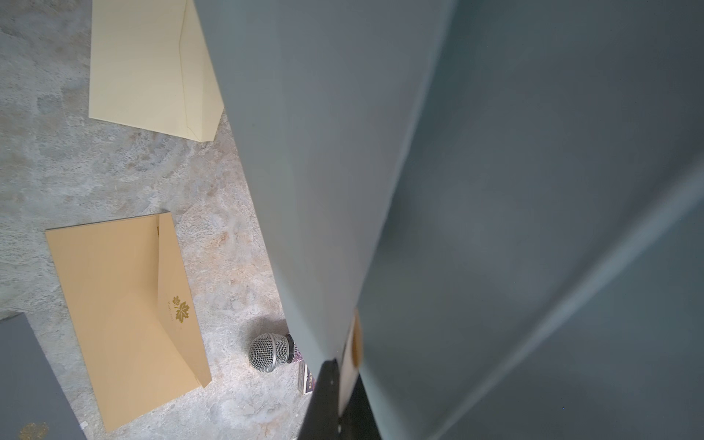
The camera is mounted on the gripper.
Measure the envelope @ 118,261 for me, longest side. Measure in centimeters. 21.7
